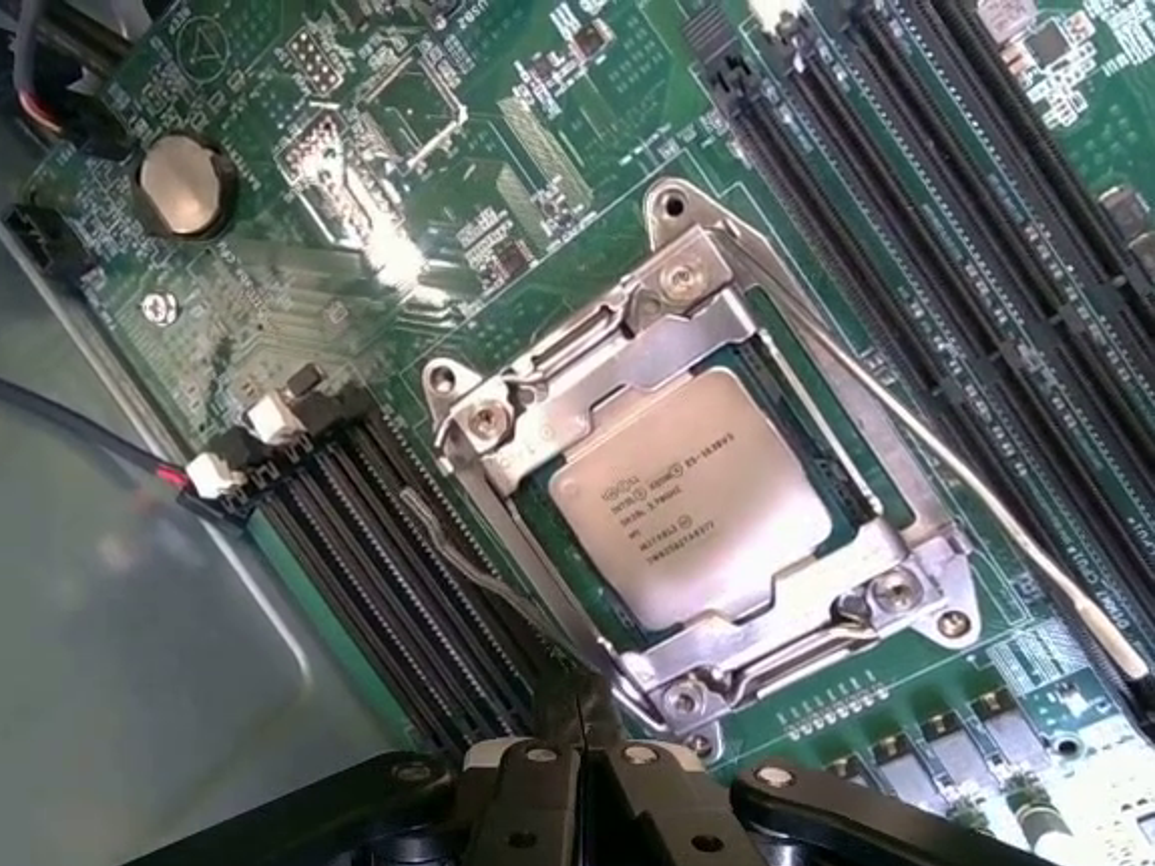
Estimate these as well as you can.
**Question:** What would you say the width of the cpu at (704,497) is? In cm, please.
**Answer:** 4.3cm

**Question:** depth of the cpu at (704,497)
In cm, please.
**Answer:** 14.9cm

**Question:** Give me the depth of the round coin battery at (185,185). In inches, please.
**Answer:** 6.6in

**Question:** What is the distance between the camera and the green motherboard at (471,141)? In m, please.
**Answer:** 0.154m

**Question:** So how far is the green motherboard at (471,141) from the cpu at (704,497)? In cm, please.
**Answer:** 8.2cm

